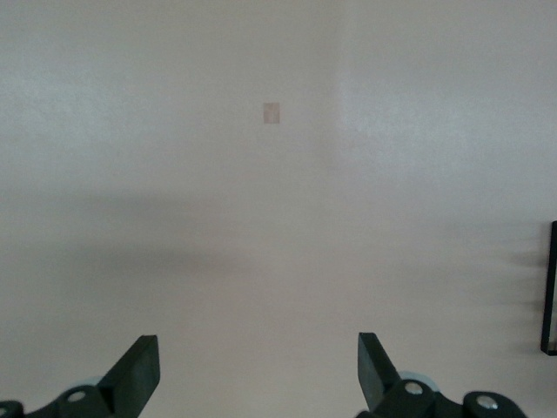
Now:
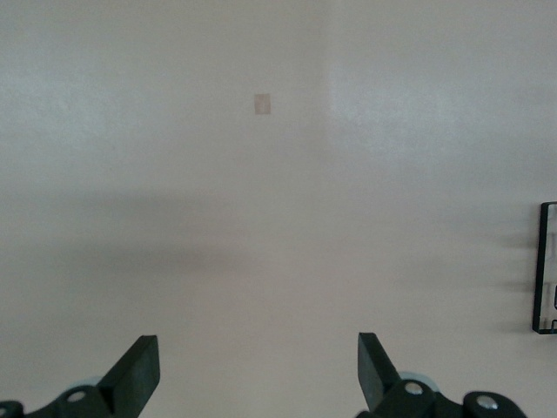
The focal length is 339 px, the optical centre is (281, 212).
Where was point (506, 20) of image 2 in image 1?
[521, 35]
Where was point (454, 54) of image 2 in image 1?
[468, 68]
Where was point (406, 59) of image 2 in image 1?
[418, 72]
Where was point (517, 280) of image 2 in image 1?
[526, 299]
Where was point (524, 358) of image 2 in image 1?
[532, 379]
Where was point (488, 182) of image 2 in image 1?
[499, 198]
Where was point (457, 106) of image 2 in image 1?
[469, 121]
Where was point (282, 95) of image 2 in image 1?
[292, 104]
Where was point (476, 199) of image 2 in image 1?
[486, 216]
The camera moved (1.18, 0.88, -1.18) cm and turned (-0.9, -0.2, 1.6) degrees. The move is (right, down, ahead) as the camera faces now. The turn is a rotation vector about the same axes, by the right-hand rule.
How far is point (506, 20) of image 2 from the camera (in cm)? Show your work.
In image 1: (521, 35)
Lens distortion: small
With the camera's turn undone = (521, 35) rotated by (0.9, 0.2, -1.6) degrees = (520, 21)
Disparity in x = 520 - 506 = 14 px
Pixels from centre = 520 - 281 = 239 px
Depth = (focal length * move right - pixels from centre * move ahead) / disparity = (339 * 1.18 - 239 * (-1.18)) / 14 = (400.02 - (-282.02)) / 14 = 682.04 / 14 = 48.7 cm
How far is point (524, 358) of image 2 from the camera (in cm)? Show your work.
In image 1: (532, 379)
Lens distortion: small
With the camera's turn undone = (532, 379) rotated by (0.9, 0.2, -1.6) degrees = (536, 366)
Disparity in x = 536 - 524 = 12 px
Pixels from centre = 536 - 281 = 255 px
Depth = (focal length * move right - pixels from centre * move ahead) / disparity = (339 * 1.18 - 255 * (-1.18)) / 12 = (400.02 - (-300.9)) / 12 = 700.92 / 12 = 58.4 cm
